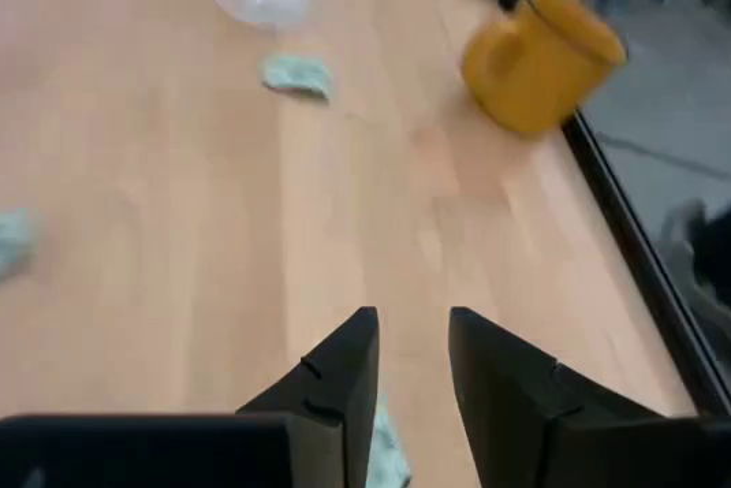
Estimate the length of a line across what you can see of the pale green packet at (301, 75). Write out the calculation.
Actual size ≈ 5.3 cm
Edges: (264, 68), (331, 81)
Size in pixels = √((331 - 264)² + (81 - 68)²) = 68 px
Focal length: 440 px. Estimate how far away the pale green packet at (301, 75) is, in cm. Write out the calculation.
Distance from the camera = focal length · actual size / size in pixels = 440 · 5.3 / 68 = 34.3 cm
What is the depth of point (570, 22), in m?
0.406
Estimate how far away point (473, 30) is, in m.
0.511
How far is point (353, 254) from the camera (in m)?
0.272
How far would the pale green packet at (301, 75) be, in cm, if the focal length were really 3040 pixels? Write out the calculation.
Distance from the camera = focal length · actual size / size in pixels = 3040 · 5.3 / 68 = 236.9 cm
